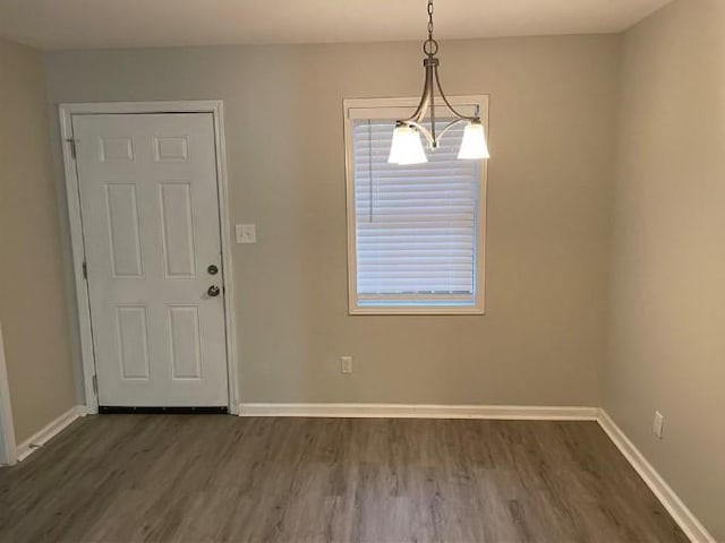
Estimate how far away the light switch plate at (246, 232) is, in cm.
342.8
